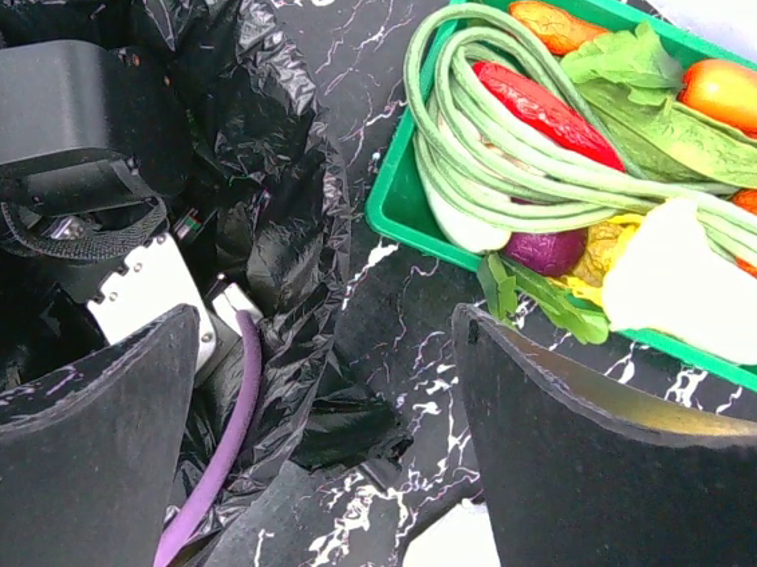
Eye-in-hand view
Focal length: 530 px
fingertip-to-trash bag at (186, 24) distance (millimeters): 117
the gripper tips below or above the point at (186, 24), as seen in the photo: below
